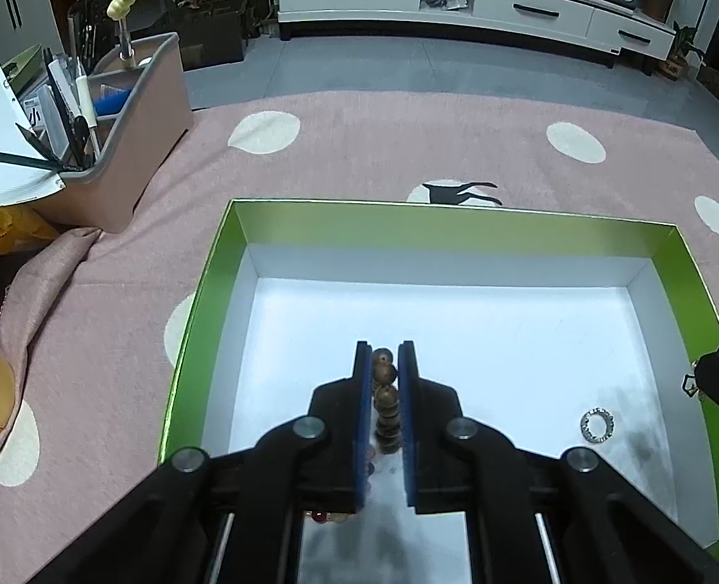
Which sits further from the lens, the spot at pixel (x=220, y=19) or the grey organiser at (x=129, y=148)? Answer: the spot at pixel (x=220, y=19)
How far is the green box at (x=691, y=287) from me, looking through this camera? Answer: 0.173 m
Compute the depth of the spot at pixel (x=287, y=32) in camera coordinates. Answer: 1.405 m
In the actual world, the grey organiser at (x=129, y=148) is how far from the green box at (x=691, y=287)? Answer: 0.413 m
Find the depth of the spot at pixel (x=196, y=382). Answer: 0.158 m
